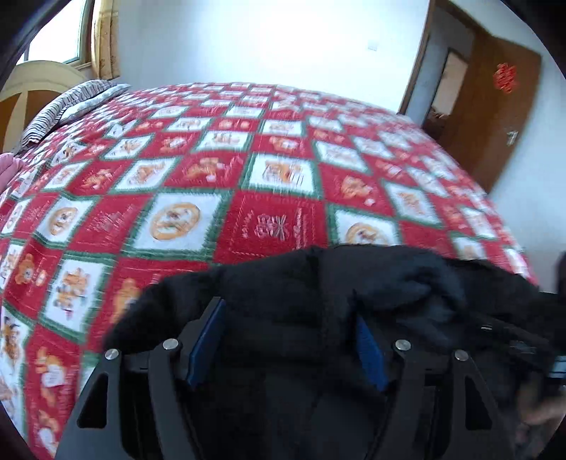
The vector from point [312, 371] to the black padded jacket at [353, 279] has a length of 0.060 m.
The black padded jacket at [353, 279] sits 0.128 m from the camera.
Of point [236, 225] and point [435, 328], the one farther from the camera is point [236, 225].
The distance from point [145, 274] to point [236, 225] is 0.090 m.
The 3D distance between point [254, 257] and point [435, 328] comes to 0.147 m.
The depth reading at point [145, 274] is 0.147 m.
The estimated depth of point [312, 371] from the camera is 0.104 m.
